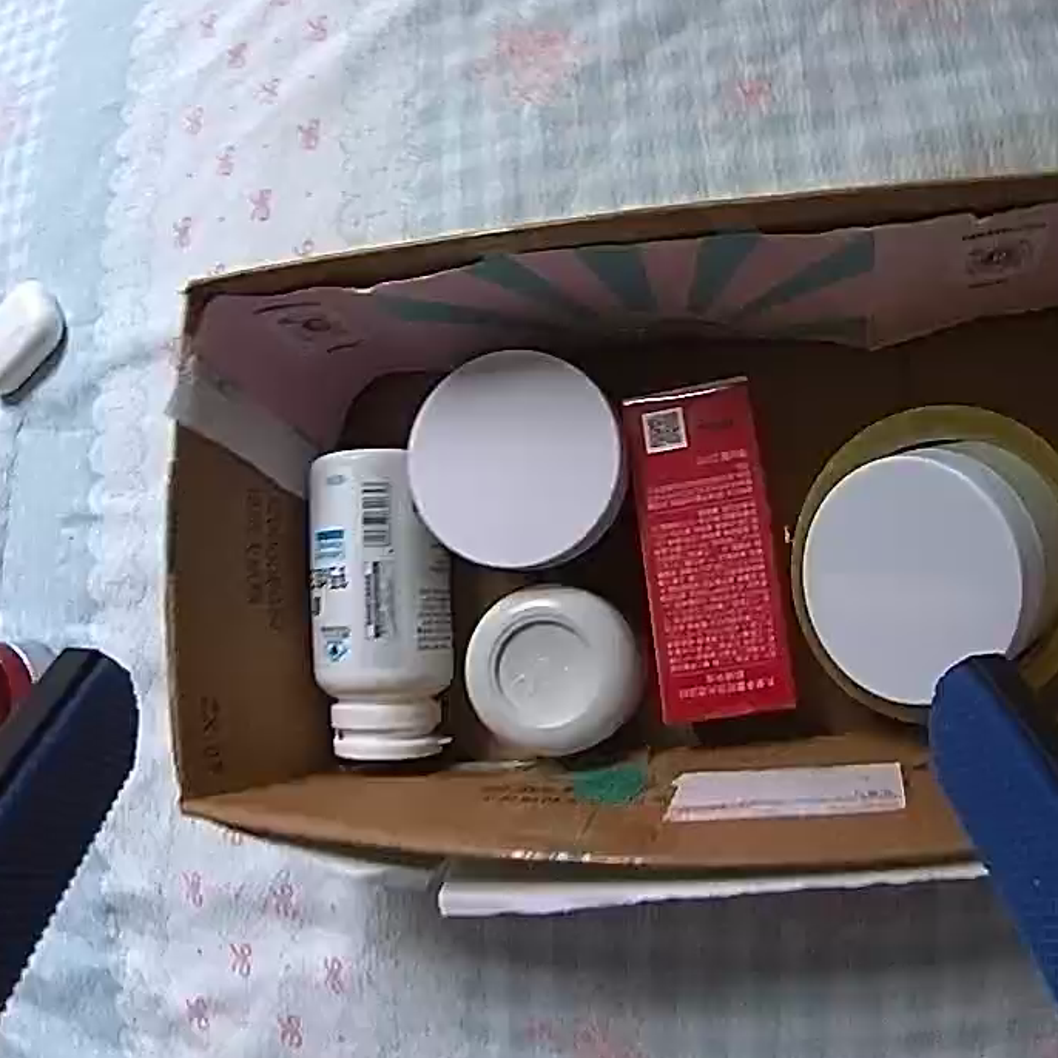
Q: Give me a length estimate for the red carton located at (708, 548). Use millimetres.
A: 103
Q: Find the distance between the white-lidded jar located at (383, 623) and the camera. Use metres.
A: 0.306
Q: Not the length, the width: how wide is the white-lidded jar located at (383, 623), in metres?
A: 0.047
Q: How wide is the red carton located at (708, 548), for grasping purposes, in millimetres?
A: 41
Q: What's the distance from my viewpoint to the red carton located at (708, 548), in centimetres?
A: 28.4
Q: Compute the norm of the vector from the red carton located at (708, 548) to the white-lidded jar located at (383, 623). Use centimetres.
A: 10.9
